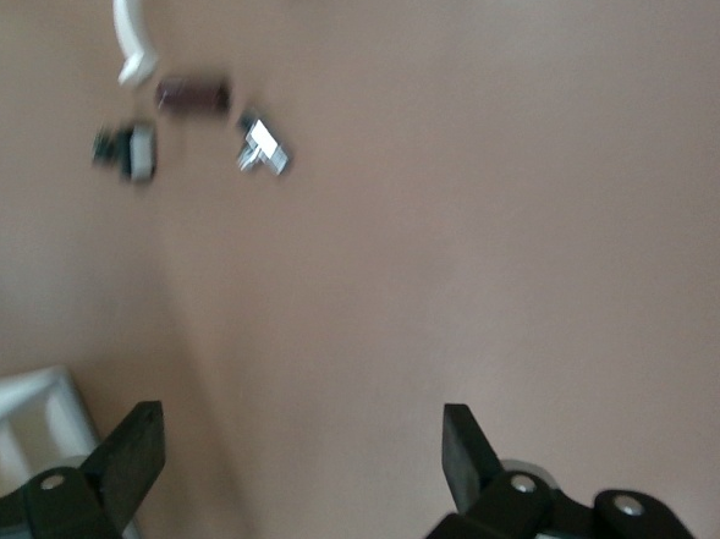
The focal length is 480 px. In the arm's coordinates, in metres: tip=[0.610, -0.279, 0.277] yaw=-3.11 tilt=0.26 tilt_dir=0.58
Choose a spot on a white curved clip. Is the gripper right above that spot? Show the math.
White curved clip: at (128, 16)
Spot straight below the gripper: (389, 251)
Gap right in the image ≈ -0.234 m
Gap up in the image ≈ 0.214 m
Image right, in the arm's axes = (cos(yaw), sin(yaw)) = (cos(-3.11), sin(-3.11)) = (-1.000, -0.032)
Image up, in the arm's axes = (-sin(yaw), cos(yaw)) = (0.032, -1.000)
Move = gap right * image right + gap up * image up = -0.234 * (-1.000, -0.032) + 0.214 * (0.032, -1.000) = (0.241, -0.207) m
Goal = tip + move = (0.610, -0.279) + (0.241, -0.207) = (0.851, -0.486) m
Length of the move = sqrt(0.241^2 + (-0.207)^2) = 0.318 m
Lined up (within 0.02 m)? 0.318 >= 0.02, so no
